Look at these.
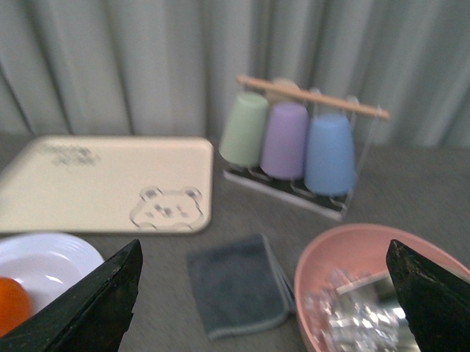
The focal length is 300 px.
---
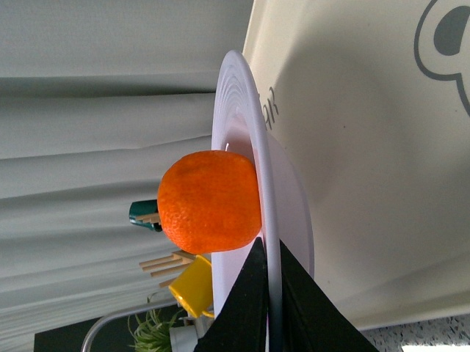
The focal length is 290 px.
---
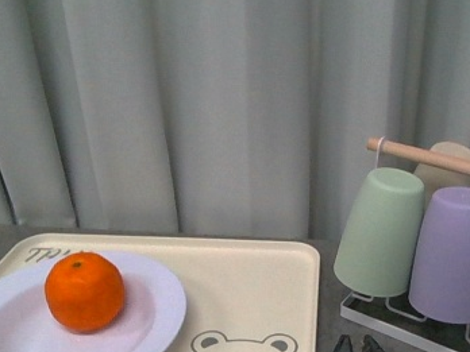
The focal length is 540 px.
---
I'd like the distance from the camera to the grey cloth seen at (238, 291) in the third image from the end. about 37.9 cm
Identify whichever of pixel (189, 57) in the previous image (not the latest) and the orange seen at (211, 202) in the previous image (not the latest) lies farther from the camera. pixel (189, 57) in the previous image (not the latest)
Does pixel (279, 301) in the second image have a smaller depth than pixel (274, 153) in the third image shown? yes
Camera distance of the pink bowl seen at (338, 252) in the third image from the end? about 36.3 cm
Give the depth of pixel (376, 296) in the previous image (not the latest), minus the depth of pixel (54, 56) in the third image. -51.0 cm
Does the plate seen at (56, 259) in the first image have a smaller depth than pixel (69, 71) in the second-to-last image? no
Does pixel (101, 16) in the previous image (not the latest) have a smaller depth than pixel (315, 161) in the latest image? yes
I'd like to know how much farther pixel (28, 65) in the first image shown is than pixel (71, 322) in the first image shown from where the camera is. about 51.3 cm
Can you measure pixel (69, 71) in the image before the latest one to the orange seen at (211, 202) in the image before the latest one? about 24.9 cm
